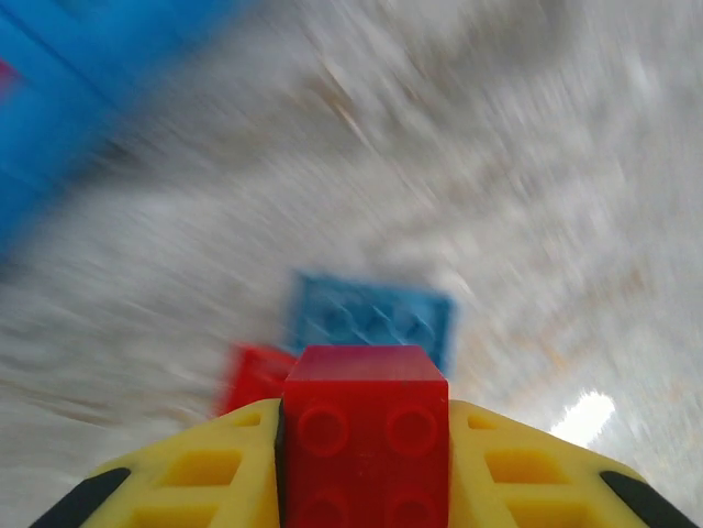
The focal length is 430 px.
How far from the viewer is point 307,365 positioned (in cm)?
8.7

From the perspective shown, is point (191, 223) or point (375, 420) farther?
point (191, 223)

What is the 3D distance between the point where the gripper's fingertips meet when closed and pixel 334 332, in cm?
7.7

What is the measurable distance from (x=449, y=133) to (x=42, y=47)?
6.23 inches

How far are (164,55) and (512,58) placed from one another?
15.7cm

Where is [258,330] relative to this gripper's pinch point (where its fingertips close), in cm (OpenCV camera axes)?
(-4.4, -0.6, 9.5)

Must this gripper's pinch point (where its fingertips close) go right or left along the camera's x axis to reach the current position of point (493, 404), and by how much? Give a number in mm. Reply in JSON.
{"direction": "right", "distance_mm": 57}

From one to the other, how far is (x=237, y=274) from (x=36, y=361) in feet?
0.313

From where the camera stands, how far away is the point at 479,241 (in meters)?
0.193

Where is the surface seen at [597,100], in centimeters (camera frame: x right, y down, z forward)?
(11.4, -7.8, 20.2)

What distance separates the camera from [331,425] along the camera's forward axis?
0.250 feet

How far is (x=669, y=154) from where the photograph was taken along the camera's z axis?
0.198 metres

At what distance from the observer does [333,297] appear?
0.560 feet

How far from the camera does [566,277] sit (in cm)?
19.0

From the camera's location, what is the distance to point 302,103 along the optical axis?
0.203 meters

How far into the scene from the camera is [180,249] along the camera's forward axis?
0.193 meters

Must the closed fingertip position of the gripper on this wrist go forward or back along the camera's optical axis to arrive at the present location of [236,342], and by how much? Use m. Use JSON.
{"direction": "forward", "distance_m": 0.095}

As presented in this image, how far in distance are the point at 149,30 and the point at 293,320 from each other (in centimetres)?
12.4

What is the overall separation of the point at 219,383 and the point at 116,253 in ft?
0.246

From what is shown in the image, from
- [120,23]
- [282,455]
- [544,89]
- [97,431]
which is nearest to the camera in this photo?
[282,455]

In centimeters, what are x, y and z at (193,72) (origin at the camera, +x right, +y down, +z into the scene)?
(-7.8, -9.2, 20.5)

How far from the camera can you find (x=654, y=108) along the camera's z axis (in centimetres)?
20.1

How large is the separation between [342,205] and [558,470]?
0.150m

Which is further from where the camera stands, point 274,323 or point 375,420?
point 274,323

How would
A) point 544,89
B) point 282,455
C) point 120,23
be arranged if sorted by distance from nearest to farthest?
point 282,455
point 120,23
point 544,89

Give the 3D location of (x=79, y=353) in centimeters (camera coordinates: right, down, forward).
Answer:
(-12.2, 3.9, 18.7)
